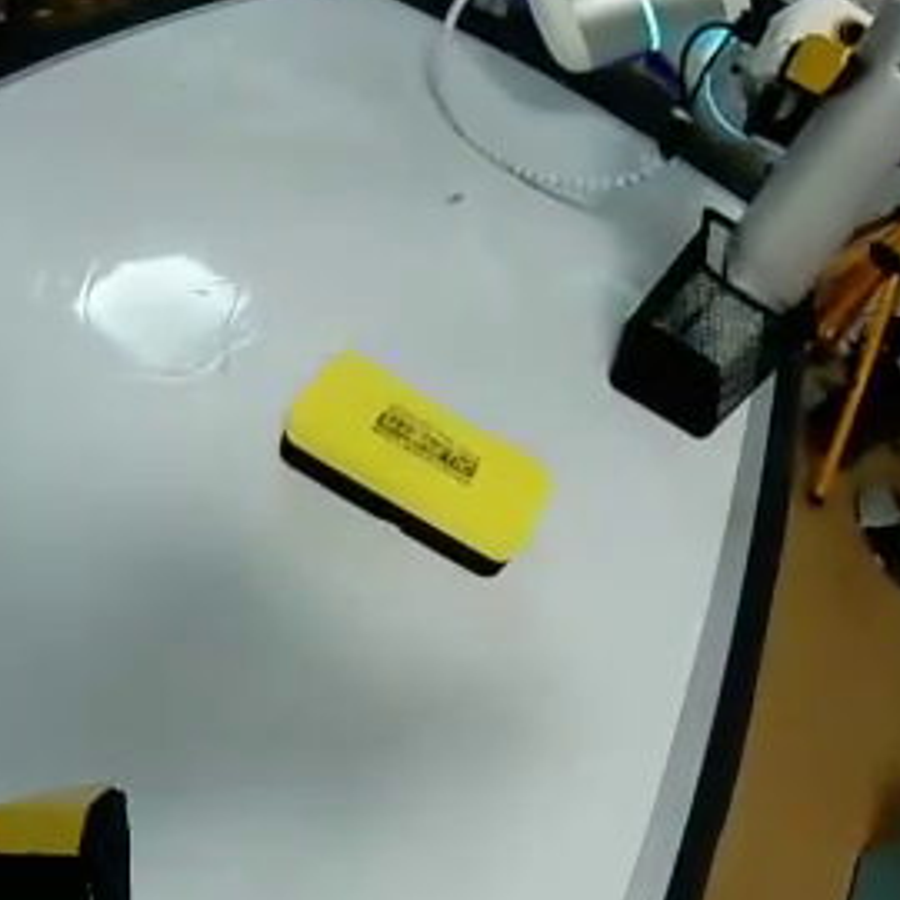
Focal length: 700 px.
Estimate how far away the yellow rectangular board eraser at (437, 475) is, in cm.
28.5
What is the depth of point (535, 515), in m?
0.291
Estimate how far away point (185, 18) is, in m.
0.448
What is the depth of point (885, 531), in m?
1.888
